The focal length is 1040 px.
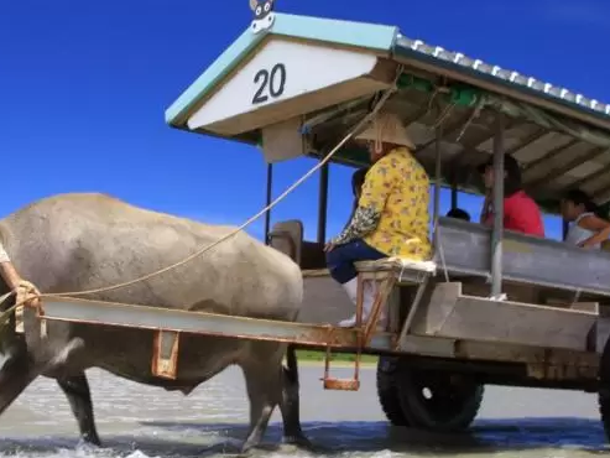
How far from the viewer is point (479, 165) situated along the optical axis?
30.8 ft

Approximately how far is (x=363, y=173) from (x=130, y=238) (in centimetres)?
249

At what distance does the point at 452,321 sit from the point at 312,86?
1.74 meters

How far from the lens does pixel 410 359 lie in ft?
27.3

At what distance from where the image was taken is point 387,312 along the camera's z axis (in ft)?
21.9

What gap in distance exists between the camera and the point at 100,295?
5.74 m

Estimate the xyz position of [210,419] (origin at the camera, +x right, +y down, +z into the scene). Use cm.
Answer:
(-92, 187, 1019)

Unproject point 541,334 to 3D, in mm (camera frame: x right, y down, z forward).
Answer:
(1666, 749, 7533)

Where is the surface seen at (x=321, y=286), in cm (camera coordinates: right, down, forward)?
(11, 41, 744)

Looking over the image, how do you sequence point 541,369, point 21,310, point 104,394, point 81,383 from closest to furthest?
point 21,310, point 81,383, point 541,369, point 104,394

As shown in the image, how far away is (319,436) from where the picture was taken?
8.45 metres

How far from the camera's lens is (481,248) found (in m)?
7.04

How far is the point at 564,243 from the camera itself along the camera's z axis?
7.71 m

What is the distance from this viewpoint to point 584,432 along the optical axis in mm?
10274

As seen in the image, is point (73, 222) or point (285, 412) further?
point (285, 412)

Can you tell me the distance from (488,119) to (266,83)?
194cm

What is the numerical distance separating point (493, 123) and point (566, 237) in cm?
157

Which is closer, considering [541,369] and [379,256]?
[379,256]

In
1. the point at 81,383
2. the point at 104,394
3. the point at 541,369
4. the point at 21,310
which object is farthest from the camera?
the point at 104,394

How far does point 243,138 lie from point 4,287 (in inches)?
116

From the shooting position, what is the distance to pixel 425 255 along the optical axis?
6.62 meters

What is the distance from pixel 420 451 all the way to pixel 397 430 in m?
1.87
